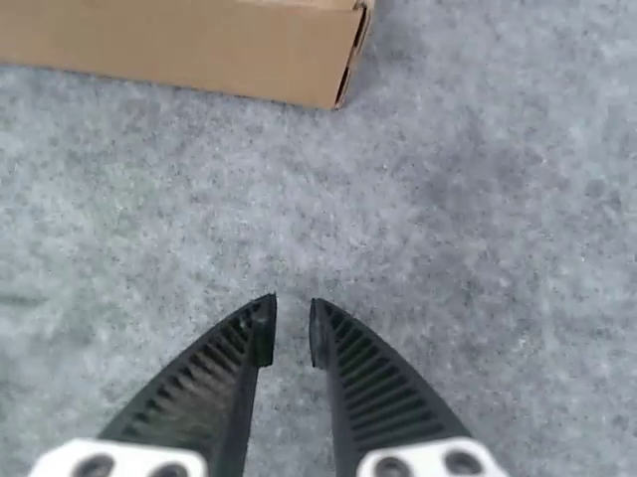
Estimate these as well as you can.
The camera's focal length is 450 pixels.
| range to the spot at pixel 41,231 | 15 cm |
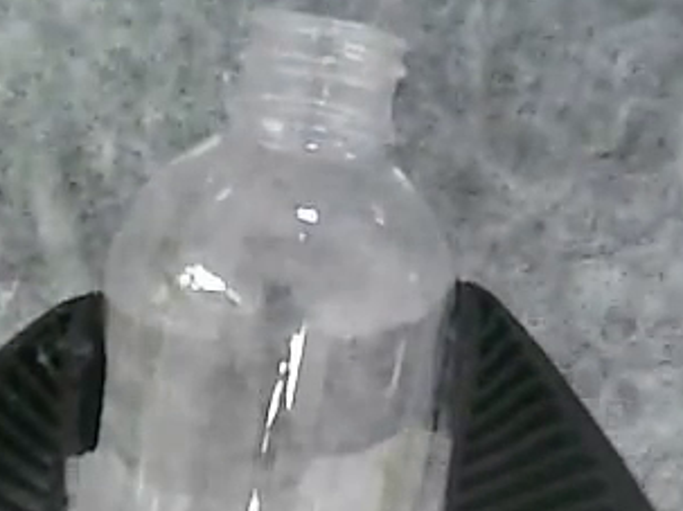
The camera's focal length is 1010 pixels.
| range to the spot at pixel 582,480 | 10 cm |
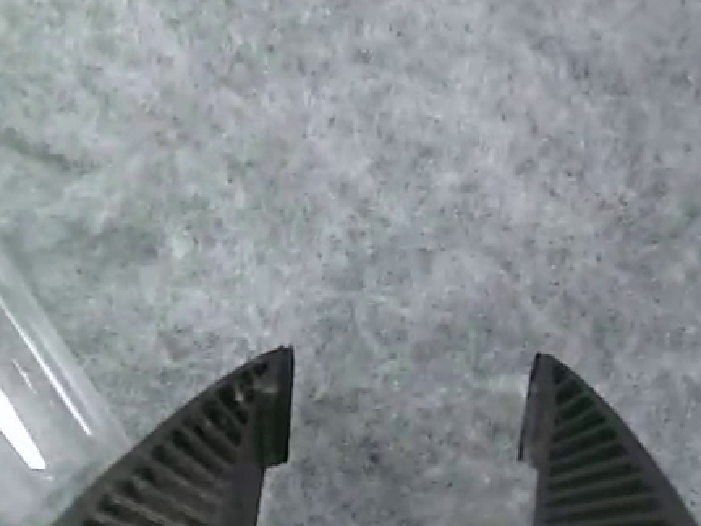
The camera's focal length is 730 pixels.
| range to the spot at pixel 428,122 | 14 cm |
